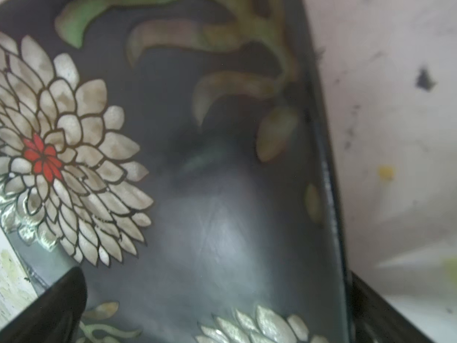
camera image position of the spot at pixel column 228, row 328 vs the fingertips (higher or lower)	Lower.
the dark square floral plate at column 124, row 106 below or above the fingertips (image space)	Above.
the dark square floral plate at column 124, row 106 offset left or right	Left: 3.0cm.
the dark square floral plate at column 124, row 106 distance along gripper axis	2.9cm.
